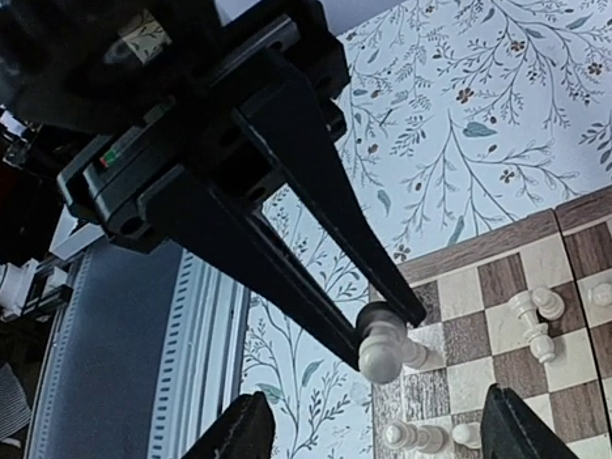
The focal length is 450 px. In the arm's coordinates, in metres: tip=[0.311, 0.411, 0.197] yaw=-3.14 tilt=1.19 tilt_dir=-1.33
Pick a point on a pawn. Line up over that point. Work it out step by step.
Pawn: at (466, 436)
Where the gripper would land: (536, 447)
Offset right in the image ≈ -0.026 m
Offset up in the image ≈ 0.009 m
Image right, in the arm's axes = (cos(yaw), sin(yaw)) = (cos(-3.14), sin(-3.14)) = (-1.000, -0.002)
Image up, in the arm's axes = (-sin(yaw), cos(yaw)) = (0.002, -1.000)
Move = offset right × image right + offset up × image up = -0.026 × (-1.000, -0.002) + 0.009 × (0.002, -1.000) = (0.026, -0.009) m
Target = tip + move = (0.311, 0.411) + (0.026, -0.009) = (0.337, 0.402) m
Length of the move = √(0.026² + (-0.009)²) = 0.028 m
Lined up before the move (within 0.02 m)? 0.028 ≥ 0.02, so no
